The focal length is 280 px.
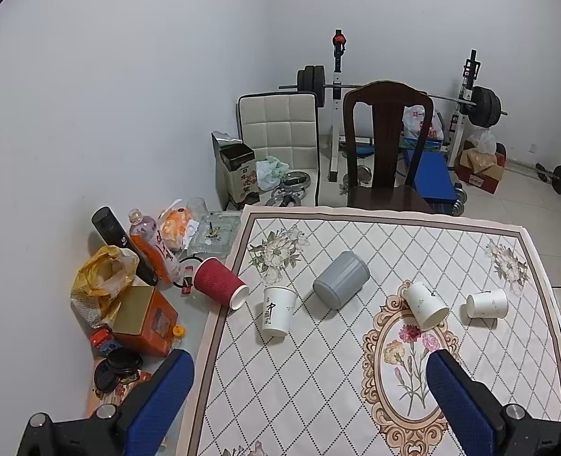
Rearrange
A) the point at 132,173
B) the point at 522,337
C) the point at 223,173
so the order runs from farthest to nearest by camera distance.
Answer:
the point at 223,173, the point at 132,173, the point at 522,337

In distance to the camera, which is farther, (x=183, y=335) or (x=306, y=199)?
(x=306, y=199)

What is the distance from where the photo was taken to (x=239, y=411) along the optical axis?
18.13 inches

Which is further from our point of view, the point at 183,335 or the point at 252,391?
the point at 183,335

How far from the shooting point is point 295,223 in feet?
2.64

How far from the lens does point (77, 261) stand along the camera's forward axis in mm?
521

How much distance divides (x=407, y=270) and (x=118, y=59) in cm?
93.1

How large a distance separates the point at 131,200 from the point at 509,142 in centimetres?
310.1

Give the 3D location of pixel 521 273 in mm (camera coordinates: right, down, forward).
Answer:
(675, 103, 576)

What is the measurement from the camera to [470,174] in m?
1.96

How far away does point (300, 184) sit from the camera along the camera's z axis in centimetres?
143.2

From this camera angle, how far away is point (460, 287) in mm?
586

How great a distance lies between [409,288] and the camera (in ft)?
1.83

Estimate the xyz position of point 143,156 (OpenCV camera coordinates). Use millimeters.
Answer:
(-403, -218, 748)

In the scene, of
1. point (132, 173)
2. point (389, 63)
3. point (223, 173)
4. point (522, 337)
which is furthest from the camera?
point (389, 63)

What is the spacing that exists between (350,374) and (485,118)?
2.12 metres

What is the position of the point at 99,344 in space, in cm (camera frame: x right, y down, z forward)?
(-42.6, 24.5, 51.4)

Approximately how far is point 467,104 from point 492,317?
6.303 feet

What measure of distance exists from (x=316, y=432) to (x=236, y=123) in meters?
1.42

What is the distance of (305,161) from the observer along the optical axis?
1524mm

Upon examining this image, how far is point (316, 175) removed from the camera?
4.888 ft

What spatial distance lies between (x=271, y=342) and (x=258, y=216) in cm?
39.1

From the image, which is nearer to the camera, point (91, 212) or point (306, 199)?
point (91, 212)
